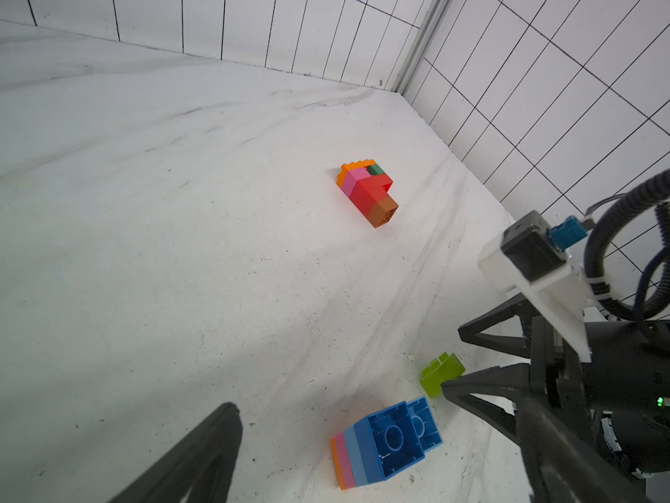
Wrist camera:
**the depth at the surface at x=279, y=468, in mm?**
It's 197 millimeters away.

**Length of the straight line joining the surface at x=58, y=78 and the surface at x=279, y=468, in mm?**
Around 406 millimeters.

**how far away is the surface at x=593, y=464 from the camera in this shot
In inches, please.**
It's roughly 2.2 inches from the lens.

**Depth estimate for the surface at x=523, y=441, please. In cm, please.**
7.7 centimeters from the camera.

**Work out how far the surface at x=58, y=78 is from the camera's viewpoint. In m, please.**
Approximately 0.328 meters.

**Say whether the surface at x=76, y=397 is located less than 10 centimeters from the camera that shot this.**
no

